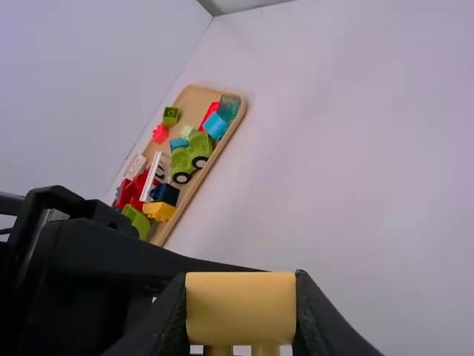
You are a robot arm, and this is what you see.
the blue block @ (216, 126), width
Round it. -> 4 cm
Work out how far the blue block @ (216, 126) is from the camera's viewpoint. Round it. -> 46 cm
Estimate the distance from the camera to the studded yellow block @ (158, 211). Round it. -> 46 cm
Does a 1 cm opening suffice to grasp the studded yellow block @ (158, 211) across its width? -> No
